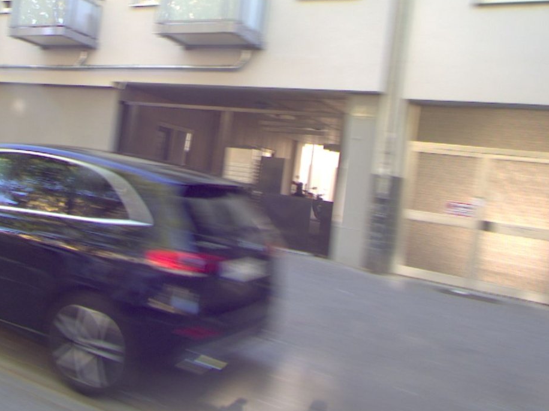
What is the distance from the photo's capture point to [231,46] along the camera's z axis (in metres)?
11.5

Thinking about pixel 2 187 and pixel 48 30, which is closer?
pixel 2 187

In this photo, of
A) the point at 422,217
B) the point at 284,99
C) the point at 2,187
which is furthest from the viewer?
the point at 284,99

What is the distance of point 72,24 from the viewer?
12.1m

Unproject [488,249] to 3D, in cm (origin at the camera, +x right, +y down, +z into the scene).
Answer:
(340, 67, 1053)

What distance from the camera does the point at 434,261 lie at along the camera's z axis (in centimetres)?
1082

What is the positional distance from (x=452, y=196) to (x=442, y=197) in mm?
142

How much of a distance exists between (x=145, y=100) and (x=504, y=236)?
8413mm

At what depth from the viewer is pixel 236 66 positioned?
11.6 meters

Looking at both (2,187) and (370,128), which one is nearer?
(2,187)

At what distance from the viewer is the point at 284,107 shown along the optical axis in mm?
14165

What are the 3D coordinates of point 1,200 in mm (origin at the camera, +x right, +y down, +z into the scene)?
(-2038, -25, 4162)

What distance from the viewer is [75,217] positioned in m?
3.93

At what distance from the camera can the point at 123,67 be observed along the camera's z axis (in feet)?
41.0

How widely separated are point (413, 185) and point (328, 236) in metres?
1.71

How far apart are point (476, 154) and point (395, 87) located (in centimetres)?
167

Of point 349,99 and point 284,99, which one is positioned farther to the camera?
point 284,99

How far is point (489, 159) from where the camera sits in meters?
10.5

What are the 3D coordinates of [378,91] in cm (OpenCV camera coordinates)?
(174, -189, 1056)

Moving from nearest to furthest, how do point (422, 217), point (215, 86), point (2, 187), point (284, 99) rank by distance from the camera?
point (2, 187)
point (422, 217)
point (215, 86)
point (284, 99)

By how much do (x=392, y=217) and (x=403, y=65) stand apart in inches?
99.3

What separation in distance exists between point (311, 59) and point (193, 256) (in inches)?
311

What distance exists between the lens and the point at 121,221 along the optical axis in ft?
12.5
